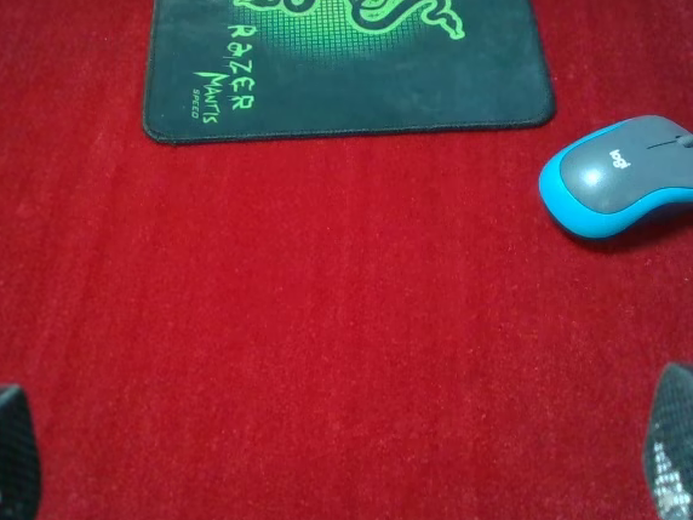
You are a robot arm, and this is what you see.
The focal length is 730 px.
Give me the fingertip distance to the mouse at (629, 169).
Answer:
About 30.3 cm.
